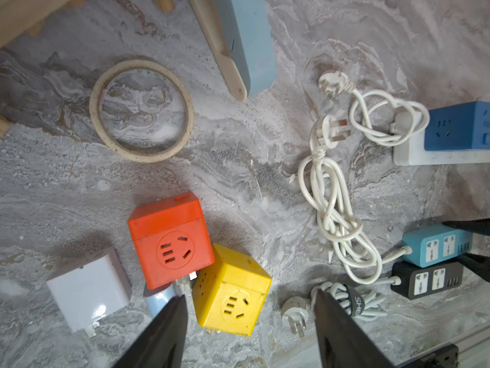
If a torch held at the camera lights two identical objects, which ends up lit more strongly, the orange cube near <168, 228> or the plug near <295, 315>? the orange cube
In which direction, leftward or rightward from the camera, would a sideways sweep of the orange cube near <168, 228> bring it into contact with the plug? rightward
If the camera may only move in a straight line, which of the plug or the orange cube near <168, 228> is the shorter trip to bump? the orange cube
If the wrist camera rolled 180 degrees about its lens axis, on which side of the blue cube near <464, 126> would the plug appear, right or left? right
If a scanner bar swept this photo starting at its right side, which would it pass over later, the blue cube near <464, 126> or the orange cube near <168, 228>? the orange cube
